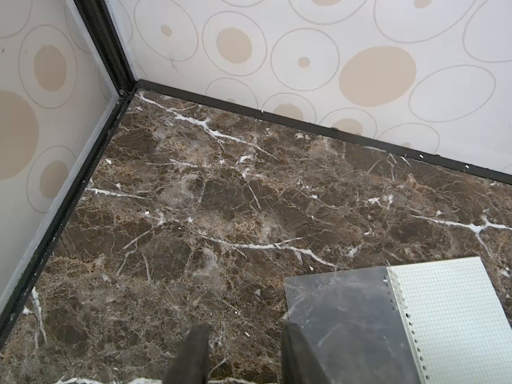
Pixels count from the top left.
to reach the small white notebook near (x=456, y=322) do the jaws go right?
yes

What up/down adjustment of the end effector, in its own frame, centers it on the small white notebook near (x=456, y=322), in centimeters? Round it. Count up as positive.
-24

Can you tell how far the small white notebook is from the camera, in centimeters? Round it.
37

